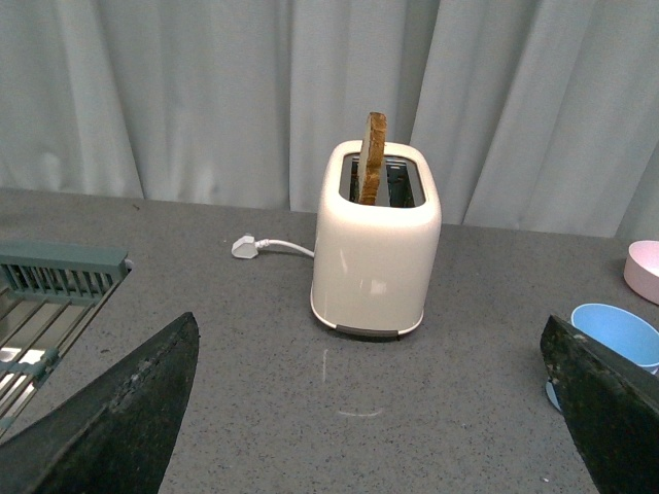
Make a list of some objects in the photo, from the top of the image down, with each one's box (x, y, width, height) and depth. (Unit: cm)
bread slice: [357, 112, 30, 93]; 39.5 cm
pink cup: [624, 240, 35, 65]; 56.6 cm
green dish rack: [0, 241, 130, 196]; 60.2 cm
blue mug: [546, 304, 113, 106]; 41.0 cm

